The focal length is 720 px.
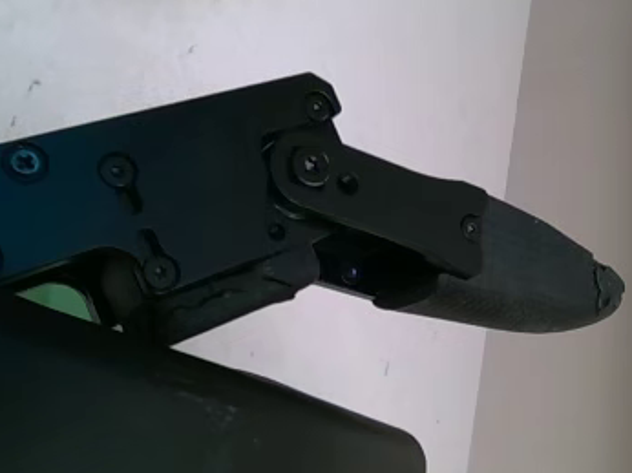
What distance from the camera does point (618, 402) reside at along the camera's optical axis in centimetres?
64.4

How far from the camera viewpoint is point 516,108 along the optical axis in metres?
0.753

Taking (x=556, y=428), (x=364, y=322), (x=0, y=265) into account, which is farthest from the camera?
(x=556, y=428)

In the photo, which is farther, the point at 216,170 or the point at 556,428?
the point at 556,428

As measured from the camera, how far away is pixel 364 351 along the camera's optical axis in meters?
0.467

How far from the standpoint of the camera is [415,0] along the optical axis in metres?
0.516

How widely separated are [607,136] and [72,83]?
60.7 cm

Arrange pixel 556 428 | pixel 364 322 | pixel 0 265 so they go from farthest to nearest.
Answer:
pixel 556 428 > pixel 364 322 > pixel 0 265

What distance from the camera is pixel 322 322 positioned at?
0.417 m

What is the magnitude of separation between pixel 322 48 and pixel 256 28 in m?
0.062

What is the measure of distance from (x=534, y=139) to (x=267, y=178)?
0.695 m

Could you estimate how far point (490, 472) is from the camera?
64.8 cm

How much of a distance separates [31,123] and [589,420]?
0.570m

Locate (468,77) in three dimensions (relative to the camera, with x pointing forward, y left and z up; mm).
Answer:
(618, -132, 137)

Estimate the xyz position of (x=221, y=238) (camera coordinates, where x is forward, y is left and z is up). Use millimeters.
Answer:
(86, 11, 0)

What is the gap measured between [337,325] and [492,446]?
30.3cm

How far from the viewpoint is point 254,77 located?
0.352 metres

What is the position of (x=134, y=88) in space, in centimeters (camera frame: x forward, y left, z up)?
(28.4, 7.0, 5.7)

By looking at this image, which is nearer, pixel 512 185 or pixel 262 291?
pixel 262 291

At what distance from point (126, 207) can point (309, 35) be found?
0.330 metres

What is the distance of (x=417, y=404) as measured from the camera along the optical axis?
546mm

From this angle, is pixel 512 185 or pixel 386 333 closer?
pixel 386 333

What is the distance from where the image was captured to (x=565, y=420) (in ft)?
2.131
